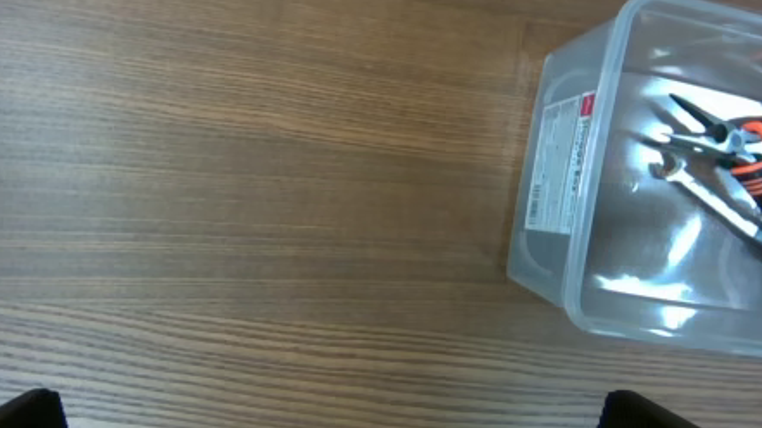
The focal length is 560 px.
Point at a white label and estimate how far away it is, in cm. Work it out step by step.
Pixel: (567, 114)
Endpoints: (547, 230), (569, 99)
Size in pixels = √((569 − 547)² + (230 − 99)²) = 133 px
Physical size ≈ 8.2 cm
Distance = focal length × physical size ÷ size in pixels = 560 × 8.2 ÷ 133 = 34.5 cm
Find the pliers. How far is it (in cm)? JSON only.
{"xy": [724, 138], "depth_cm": 41.1}
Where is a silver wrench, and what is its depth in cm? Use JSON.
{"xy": [671, 171], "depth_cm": 40.9}
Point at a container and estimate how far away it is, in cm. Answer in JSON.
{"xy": [624, 252], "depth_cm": 40.8}
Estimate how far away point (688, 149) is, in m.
0.409
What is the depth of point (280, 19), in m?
0.356
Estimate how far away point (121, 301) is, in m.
0.354
